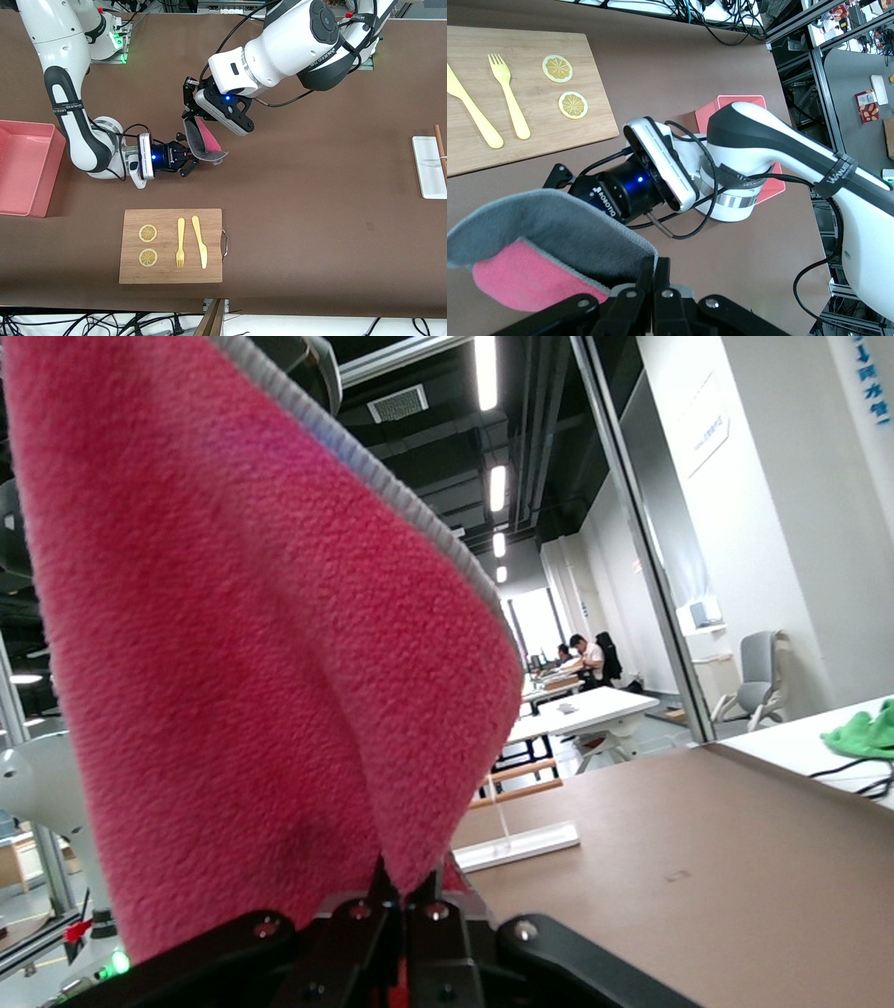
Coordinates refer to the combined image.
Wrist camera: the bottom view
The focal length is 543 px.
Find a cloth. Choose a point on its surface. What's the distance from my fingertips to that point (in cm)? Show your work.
Where the fingertips would meet: pixel (415, 870), depth: about 16.4 cm
Cloth: pixel (237, 644), depth: about 13.8 cm
Forward = object depth - fingertip depth = 13.8 - 16.4 = -2.6 cm
Right of the fingertips: about -4.3 cm
Down from the fingertips: about -6.7 cm
Distance = sqrt(forward^2 + right^2 + down^2) = sqrt((-2.6)^2 + (-4.3)^2 + (-6.7)^2) = 8.4 cm
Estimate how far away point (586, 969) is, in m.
0.097
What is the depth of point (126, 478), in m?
0.127
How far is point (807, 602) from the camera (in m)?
2.296
